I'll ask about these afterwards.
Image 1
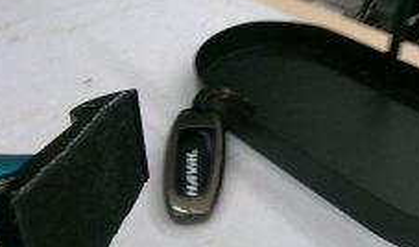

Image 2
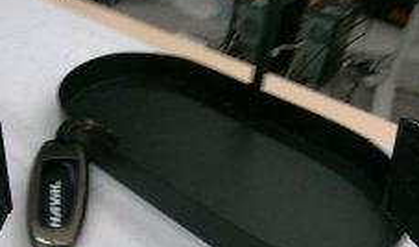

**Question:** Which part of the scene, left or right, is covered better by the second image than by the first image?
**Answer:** right

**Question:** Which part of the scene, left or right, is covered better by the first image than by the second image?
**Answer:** left

